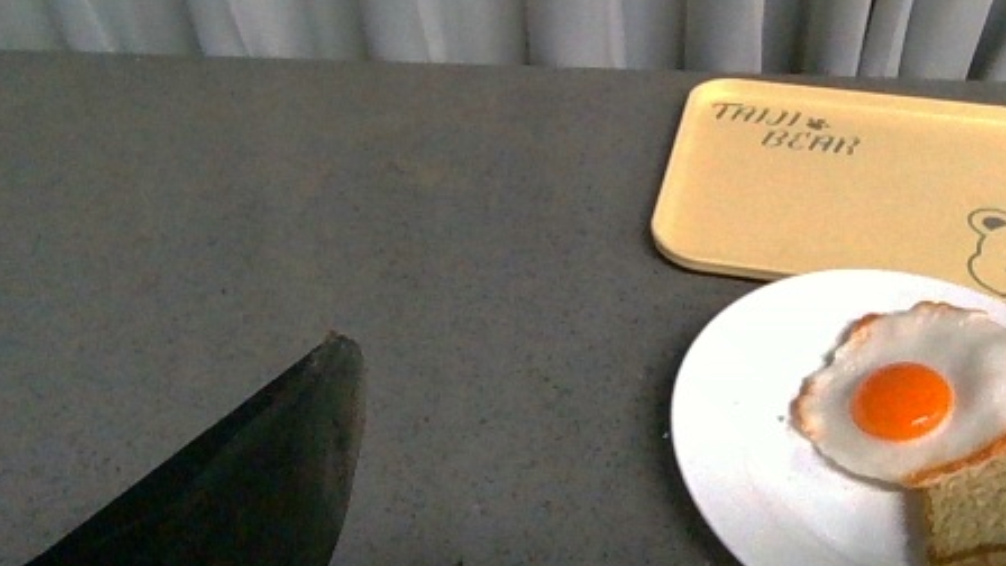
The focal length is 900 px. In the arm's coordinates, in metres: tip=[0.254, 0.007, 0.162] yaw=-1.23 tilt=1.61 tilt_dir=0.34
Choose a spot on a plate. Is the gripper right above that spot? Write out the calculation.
Plate: pixel (762, 481)
Where the gripper would land: below the image
Gap right in the image ~ 0.050 m
Gap up in the image ~ 0.191 m
Image right, in the arm's axes = (cos(yaw), sin(yaw)) = (cos(-1.23), sin(-1.23)) = (0.334, -0.942)
Image up, in the arm's axes = (-sin(yaw), cos(yaw)) = (0.942, 0.334)
Move = gap right * image right + gap up * image up = 0.050 * (0.334, -0.942) + 0.191 * (0.942, 0.334) = (0.197, 0.017) m
Target = tip + move = (0.254, 0.007) + (0.197, 0.017) = (0.451, 0.024) m
Length of the move = sqrt(0.197**2 + 0.017**2) = 0.198 m
Lined up (within 0.02 m)? 0.198 >= 0.02, so no
